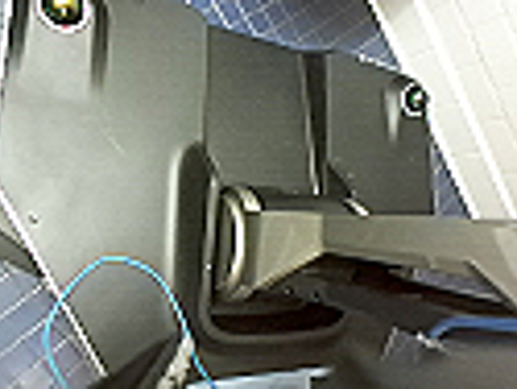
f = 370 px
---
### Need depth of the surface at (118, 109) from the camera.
16.2 in.

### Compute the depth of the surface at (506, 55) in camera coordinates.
29.4 in.

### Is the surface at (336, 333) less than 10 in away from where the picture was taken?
No.

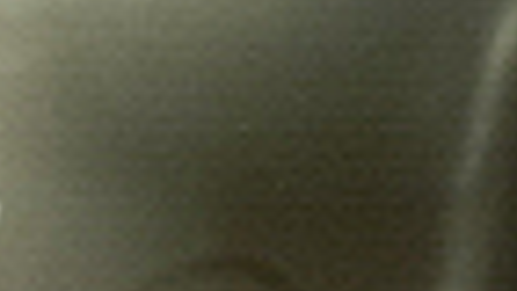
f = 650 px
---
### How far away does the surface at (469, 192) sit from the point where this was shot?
8.2 in.

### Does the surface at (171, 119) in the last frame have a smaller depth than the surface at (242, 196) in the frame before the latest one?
Yes.

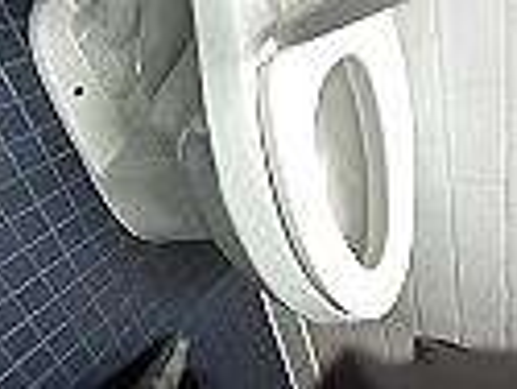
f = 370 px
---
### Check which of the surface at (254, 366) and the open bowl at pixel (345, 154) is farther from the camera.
The surface at (254, 366).

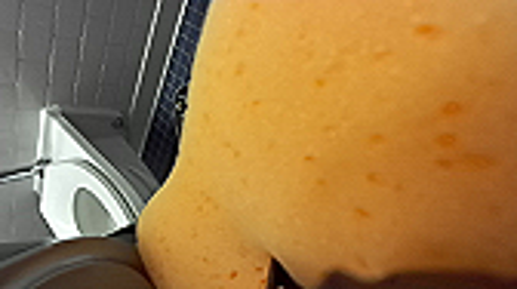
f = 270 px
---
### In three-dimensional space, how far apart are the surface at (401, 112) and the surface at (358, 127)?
0.3 in.

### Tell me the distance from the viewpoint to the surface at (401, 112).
2.1 in.

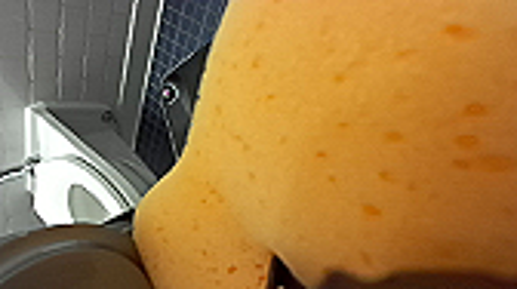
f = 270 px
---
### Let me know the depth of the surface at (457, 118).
1.9 in.

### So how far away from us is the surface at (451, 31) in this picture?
1.8 in.

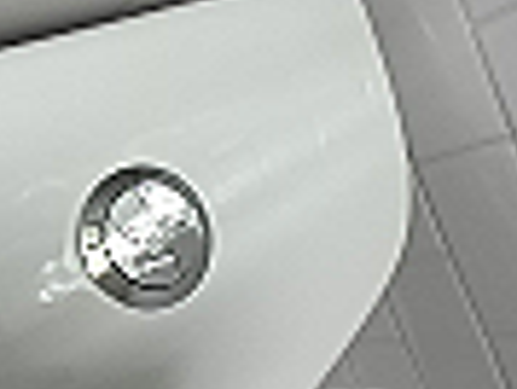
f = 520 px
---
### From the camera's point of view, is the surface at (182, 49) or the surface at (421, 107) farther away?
The surface at (421, 107).

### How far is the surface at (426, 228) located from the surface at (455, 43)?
6.2 in.

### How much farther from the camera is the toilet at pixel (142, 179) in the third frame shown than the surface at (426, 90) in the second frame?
16.1 in.

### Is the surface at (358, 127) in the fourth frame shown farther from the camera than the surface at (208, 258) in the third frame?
No.

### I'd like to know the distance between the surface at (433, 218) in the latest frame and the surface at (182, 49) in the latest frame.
10.5 in.

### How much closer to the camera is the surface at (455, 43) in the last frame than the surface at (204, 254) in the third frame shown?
20.3 in.

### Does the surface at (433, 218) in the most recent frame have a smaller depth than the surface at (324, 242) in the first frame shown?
No.

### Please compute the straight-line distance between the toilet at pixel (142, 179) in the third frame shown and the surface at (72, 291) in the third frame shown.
9.7 in.

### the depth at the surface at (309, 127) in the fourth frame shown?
2.5 in.

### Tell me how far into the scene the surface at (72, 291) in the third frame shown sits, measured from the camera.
25.2 in.

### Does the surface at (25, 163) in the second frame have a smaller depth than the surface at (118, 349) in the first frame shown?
Yes.

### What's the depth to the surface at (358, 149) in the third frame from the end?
2.3 in.

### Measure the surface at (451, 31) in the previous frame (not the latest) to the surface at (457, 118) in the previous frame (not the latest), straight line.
0.6 in.

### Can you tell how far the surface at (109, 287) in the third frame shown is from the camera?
27.6 in.

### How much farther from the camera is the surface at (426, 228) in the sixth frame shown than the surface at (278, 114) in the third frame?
4.6 in.

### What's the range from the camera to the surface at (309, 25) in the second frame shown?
7.7 in.

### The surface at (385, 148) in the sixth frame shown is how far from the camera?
16.0 in.

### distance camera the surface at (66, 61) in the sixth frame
10.3 in.

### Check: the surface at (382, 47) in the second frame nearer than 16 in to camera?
Yes.

